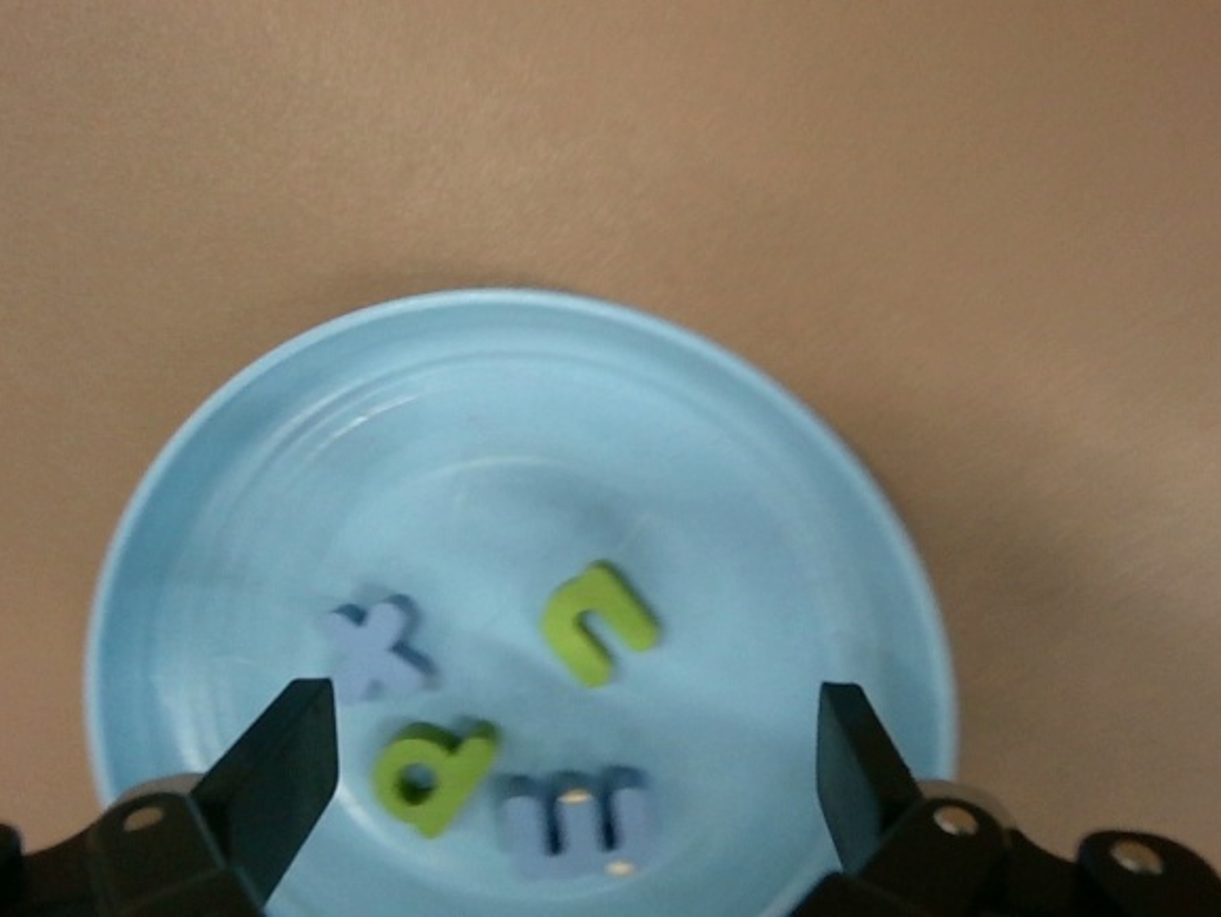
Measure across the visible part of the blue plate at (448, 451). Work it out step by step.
Actual span: about 18.9 cm
Edges: (96, 603), (932, 603)
Span in pixels = 932 - 96 = 836 px
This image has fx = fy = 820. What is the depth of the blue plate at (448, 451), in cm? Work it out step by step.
Distance from the camera = focal length * actual span / span in pixels = 820 * 18.9 / 836 = 18.5 cm
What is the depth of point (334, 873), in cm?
21.3
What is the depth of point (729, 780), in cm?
20.6
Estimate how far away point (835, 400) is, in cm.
20.0
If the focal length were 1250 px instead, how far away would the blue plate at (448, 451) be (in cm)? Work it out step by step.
Distance from the camera = focal length * actual span / span in pixels = 1250 * 18.9 / 836 = 28.3 cm
